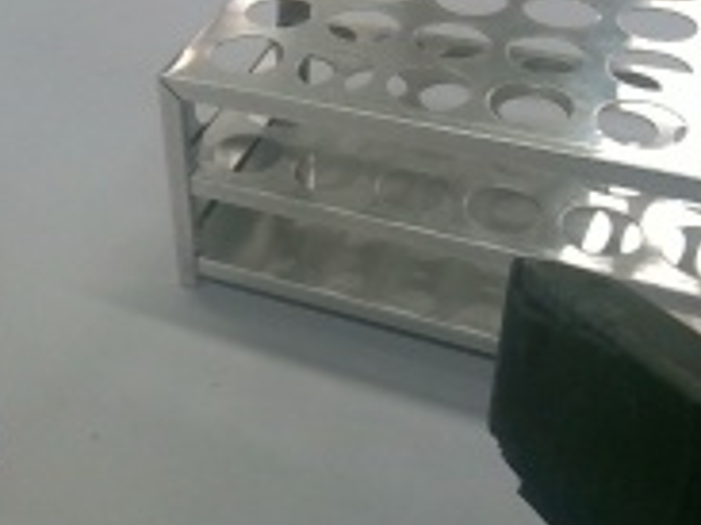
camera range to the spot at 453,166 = 20.9 centimeters
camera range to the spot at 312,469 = 21.0 centimeters
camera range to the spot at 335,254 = 24.6 centimeters
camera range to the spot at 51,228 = 27.2 centimeters
